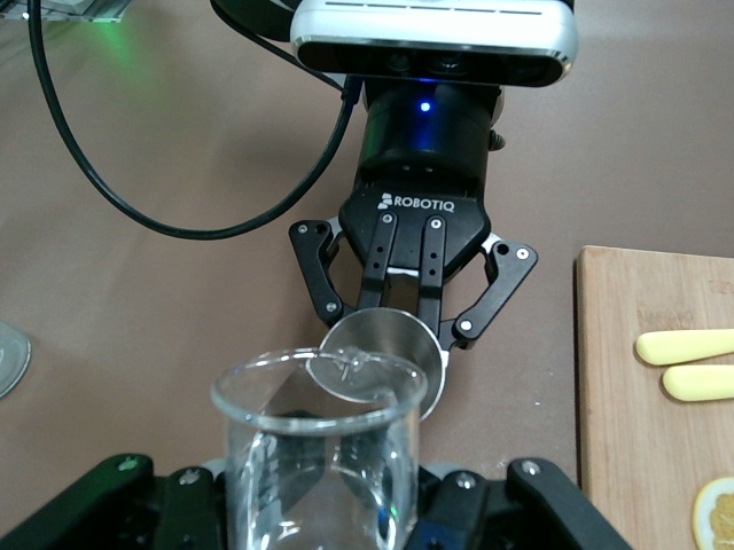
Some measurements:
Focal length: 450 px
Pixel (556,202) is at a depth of 0.385 m.
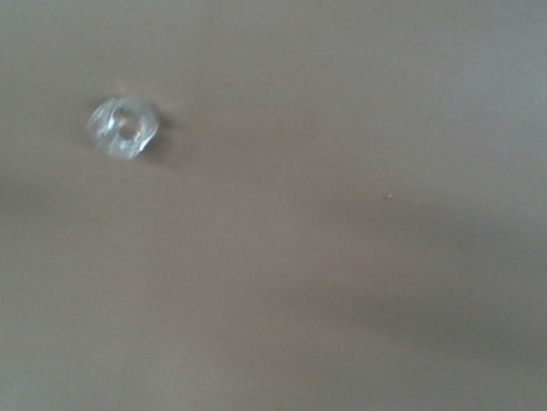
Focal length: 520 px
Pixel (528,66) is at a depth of 0.489 m.
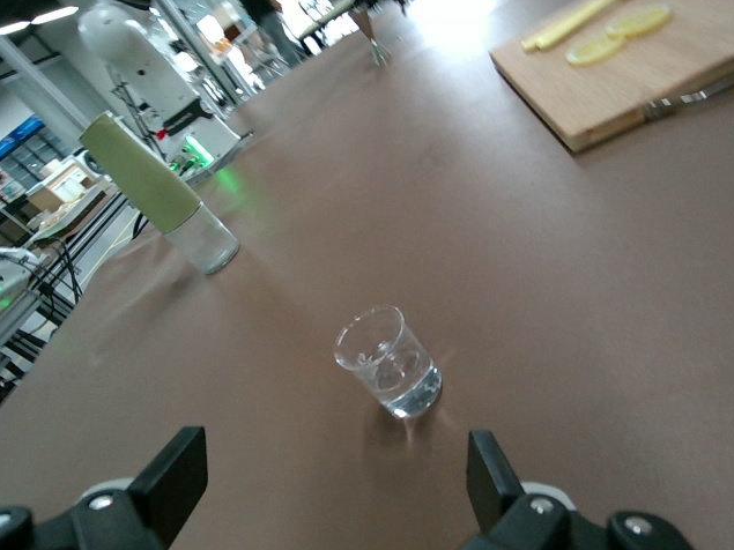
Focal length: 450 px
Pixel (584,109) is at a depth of 0.405 m.
